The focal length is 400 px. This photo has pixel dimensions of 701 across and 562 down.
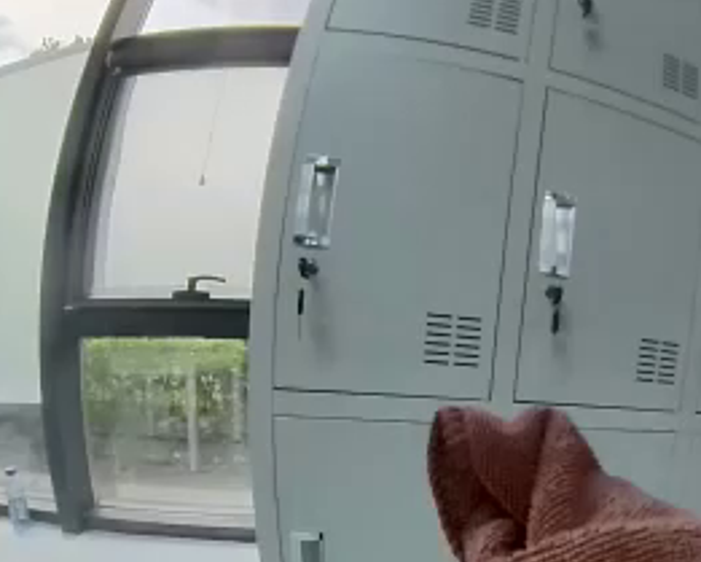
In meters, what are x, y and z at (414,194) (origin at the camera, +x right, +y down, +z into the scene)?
(0.070, -0.101, 0.493)

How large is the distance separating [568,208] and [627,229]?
8.7 cm

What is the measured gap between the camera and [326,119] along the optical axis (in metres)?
0.520

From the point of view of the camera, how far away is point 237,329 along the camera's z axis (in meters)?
1.235

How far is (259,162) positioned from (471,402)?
1.081 metres

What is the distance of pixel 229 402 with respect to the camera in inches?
51.74

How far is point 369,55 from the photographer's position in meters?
0.530

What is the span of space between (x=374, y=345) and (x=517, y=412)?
0.187 m

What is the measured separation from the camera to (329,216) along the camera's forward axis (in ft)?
1.637

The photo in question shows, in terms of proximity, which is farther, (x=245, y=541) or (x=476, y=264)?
(x=245, y=541)

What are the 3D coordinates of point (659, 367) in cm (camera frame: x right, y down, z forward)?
(39.8, 9.2, 42.3)

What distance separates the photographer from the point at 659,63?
0.488 m

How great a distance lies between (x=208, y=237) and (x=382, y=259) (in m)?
0.956

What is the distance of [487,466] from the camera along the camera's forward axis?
82mm

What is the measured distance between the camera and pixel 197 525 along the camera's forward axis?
1.167 metres

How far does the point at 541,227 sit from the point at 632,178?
15.3cm

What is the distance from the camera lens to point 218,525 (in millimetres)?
1165

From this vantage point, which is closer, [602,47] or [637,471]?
[637,471]

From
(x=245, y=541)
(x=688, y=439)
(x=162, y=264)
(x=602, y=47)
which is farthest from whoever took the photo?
(x=162, y=264)

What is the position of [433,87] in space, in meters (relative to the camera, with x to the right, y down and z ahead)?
(0.086, -0.242, 0.513)

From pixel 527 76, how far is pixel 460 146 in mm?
138

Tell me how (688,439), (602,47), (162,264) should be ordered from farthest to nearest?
1. (162,264)
2. (602,47)
3. (688,439)
